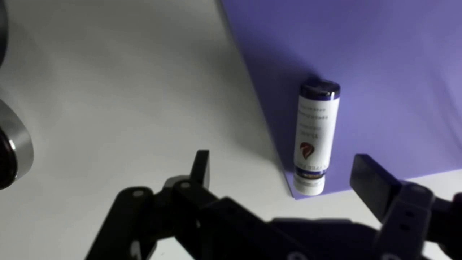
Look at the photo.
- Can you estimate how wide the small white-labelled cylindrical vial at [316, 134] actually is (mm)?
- 23 millimetres
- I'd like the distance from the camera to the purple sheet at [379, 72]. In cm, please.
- 16.4 centimetres
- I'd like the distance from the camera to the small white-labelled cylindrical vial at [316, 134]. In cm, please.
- 16.4 centimetres
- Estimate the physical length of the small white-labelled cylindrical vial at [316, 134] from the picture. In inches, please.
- 3.2 inches
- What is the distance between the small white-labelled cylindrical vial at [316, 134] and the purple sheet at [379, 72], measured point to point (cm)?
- 5.5 centimetres
